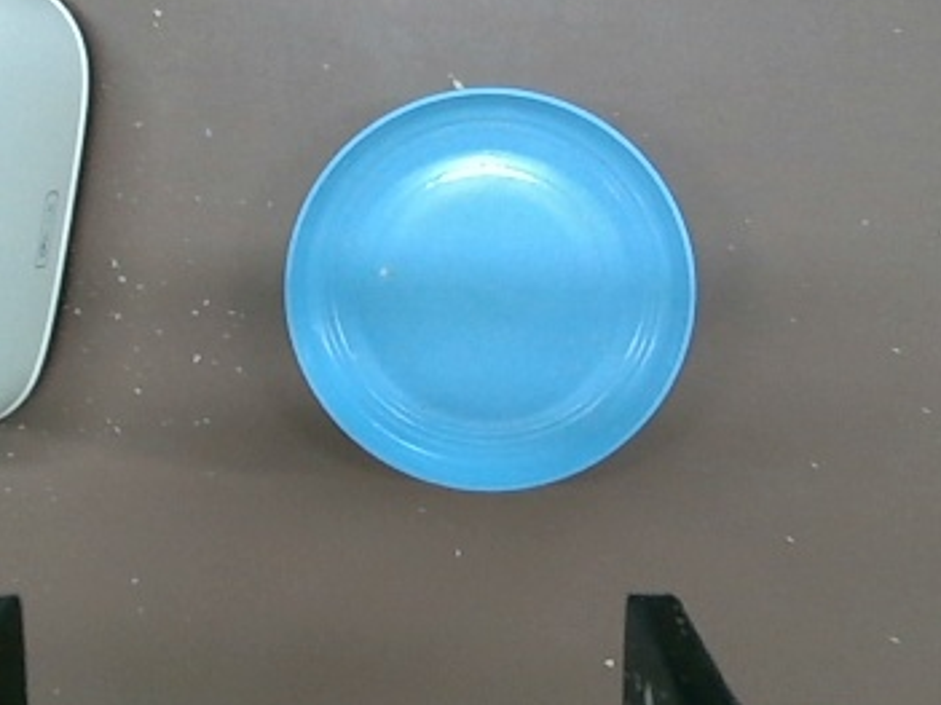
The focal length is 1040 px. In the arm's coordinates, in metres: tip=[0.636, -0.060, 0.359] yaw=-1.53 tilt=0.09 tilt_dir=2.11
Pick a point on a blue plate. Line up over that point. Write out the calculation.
Blue plate: at (486, 253)
Where the gripper would land: (429, 257)
Gap right in the picture ≈ 0.028 m
Gap up in the picture ≈ 0.002 m
Picture right, in the arm's axes = (cos(yaw), sin(yaw)) = (cos(-1.53), sin(-1.53)) = (0.041, -0.999)
Picture up, in the arm's axes = (-sin(yaw), cos(yaw)) = (0.999, 0.041)
Move = gap right * picture right + gap up * picture up = 0.028 * (0.041, -0.999) + 0.002 * (0.999, 0.041) = (0.003, -0.028) m
Target = tip + move = (0.636, -0.060) + (0.003, -0.028) = (0.639, -0.088) m
Distance to move = sqrt(0.003^2 + (-0.028)^2) = 0.028 m
Lined up before the move (within 0.02 m)? 0.028 >= 0.02, so no
